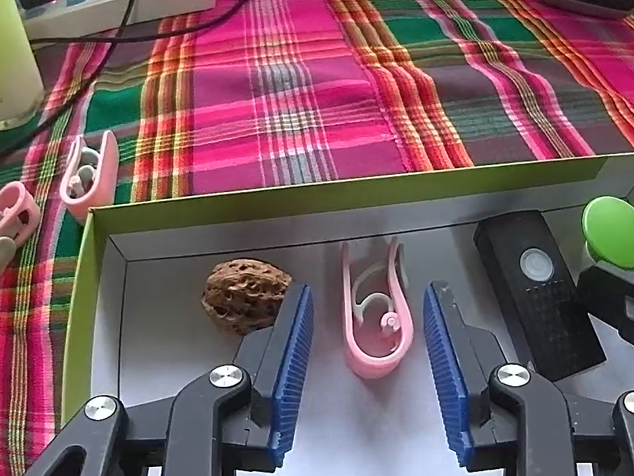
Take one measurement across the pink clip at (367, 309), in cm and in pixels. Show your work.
True size: about 2.0 cm
Edges: (344, 311), (408, 307)
Size in the image = sqrt((408 - 344)^2 + (311 - 307)^2) = 64 px
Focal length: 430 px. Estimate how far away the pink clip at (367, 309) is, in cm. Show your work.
Distance = focal length * true size / size in the image = 430 * 2.0 / 64 = 13.4 cm
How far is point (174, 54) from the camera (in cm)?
23.5
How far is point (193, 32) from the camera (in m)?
0.255
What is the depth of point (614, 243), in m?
0.136
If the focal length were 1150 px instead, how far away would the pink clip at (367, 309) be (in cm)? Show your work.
Distance = focal length * true size / size in the image = 1150 * 2.0 / 64 = 35.9 cm
